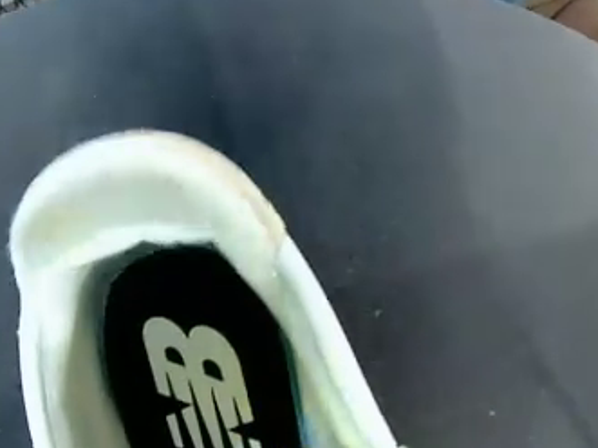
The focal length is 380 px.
Of the surface at x=336, y=262 and the surface at x=530, y=163, the one in front from the camera's view is the surface at x=336, y=262.
From the camera's viewpoint, the closer of the surface at x=29, y=65 and the surface at x=8, y=324 is the surface at x=8, y=324.
Going straight from the surface at x=336, y=262 to the surface at x=530, y=163 covers 0.188 m.
Along the camera's viewing axis, the surface at x=490, y=13 is 0.343 m out.
Straight-line distance, the surface at x=24, y=46 to the surface at x=432, y=226: 0.303 m.
The camera is separated from the surface at x=24, y=46 by 0.202 m.
